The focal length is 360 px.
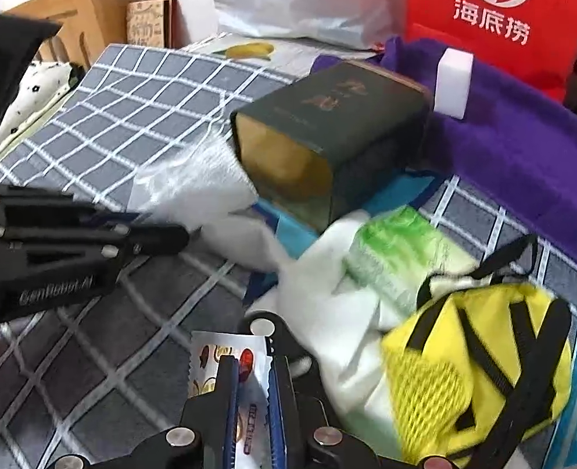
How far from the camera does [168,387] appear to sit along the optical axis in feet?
0.503

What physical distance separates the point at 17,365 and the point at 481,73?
1.706 ft

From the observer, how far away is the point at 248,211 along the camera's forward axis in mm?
231

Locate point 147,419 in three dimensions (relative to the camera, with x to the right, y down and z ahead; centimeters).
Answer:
(-6.5, 8.5, 14.1)

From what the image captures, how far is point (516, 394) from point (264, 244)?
0.467 ft

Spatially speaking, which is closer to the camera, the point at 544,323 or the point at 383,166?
the point at 544,323

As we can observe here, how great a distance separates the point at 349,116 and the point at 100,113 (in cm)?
27.6

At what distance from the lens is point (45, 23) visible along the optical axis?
7.6 centimetres

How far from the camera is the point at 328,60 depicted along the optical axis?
277 mm

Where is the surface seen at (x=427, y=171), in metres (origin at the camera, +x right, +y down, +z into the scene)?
(0.107, -0.050, 0.257)

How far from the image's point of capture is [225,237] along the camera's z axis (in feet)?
0.649

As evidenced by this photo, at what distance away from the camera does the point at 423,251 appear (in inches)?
6.84

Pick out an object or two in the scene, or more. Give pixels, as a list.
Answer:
- fruit-print packet (212, 363)

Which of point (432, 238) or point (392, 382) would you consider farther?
point (432, 238)

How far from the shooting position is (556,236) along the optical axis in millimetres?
209

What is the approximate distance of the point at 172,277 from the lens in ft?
0.634

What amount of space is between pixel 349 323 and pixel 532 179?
17.3 cm

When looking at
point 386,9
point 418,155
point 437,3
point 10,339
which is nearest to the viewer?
point 10,339
